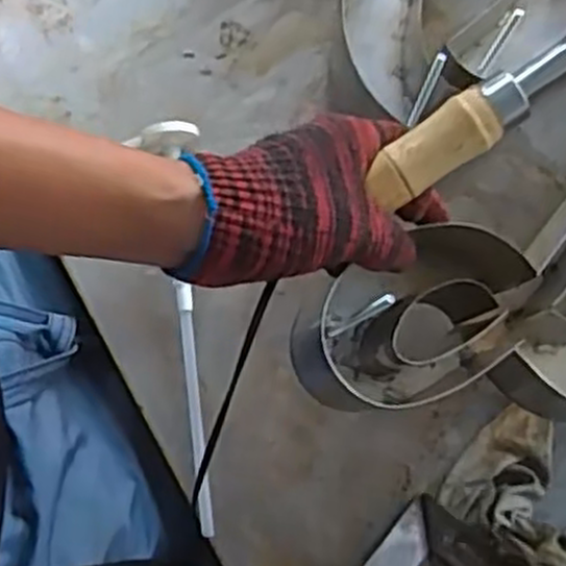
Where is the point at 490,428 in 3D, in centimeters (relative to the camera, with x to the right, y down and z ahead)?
(13.5, 9.6, 54.0)

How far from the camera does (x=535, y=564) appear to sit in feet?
1.654

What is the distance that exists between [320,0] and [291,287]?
21.7cm

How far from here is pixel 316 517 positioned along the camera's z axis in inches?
20.89

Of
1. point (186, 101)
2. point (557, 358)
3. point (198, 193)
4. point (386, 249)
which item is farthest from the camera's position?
point (186, 101)

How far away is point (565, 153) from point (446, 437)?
219 mm

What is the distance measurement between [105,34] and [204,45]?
0.073 m

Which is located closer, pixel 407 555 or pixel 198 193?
pixel 198 193

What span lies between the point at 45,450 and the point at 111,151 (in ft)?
0.725

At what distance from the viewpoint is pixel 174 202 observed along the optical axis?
1.208 feet

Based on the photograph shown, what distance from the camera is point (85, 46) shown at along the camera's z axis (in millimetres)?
607

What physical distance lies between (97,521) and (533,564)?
274 millimetres

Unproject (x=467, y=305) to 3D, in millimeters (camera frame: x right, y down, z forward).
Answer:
(106, 14, 481)

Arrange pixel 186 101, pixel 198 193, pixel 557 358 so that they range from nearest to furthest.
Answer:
pixel 198 193, pixel 557 358, pixel 186 101

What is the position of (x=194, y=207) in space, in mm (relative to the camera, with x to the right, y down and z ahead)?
(-40, -33, 370)

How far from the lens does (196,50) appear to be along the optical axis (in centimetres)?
60.5

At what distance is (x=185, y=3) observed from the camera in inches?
23.96

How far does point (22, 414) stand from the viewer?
19.65 inches

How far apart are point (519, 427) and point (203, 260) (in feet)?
0.872

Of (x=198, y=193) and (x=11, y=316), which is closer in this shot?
(x=198, y=193)

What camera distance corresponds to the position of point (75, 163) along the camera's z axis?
14.30 inches

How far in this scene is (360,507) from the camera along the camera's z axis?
529mm

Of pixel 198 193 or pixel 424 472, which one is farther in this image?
pixel 424 472
